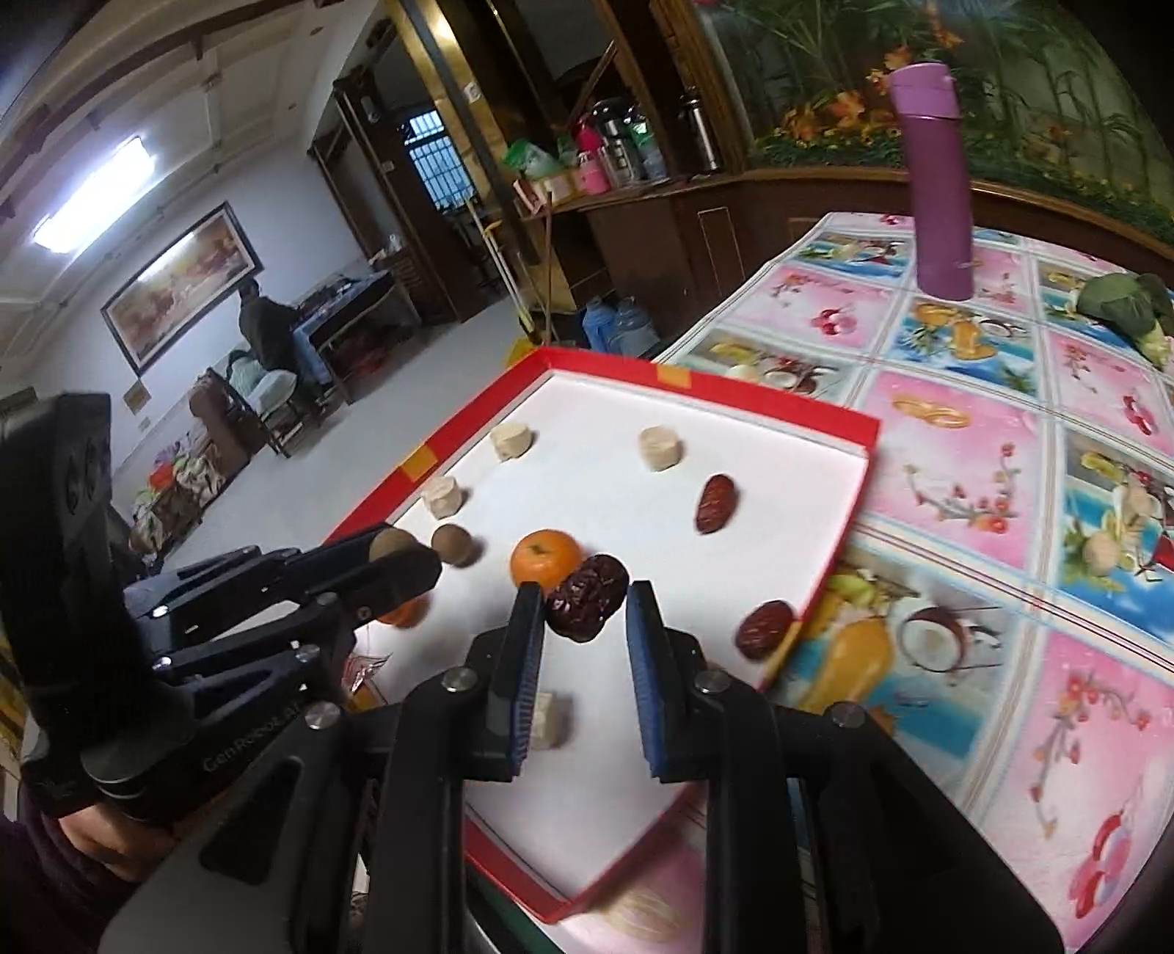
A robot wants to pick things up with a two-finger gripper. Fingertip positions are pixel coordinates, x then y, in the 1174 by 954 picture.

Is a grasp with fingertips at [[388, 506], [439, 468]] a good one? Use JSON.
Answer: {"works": false, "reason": "misses"}

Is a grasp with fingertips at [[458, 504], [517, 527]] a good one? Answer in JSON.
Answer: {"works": false, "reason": "finger_hits_object"}

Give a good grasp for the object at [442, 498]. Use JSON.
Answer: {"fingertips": [[419, 523], [475, 481]]}

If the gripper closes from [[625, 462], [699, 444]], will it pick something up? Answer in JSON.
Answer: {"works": true}

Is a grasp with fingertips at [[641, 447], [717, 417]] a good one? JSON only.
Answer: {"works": false, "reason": "slips"}

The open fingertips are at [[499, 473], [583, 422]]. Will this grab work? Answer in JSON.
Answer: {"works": false, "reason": "misses"}

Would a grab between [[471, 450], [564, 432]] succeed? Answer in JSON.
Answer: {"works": true}

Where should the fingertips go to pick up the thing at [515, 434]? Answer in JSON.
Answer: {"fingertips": [[505, 478], [522, 418]]}

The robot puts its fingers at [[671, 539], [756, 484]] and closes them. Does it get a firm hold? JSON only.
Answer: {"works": true}

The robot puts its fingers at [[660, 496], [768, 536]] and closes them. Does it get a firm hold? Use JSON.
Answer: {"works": true}

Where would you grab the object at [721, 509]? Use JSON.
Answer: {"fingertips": [[682, 503], [753, 518]]}

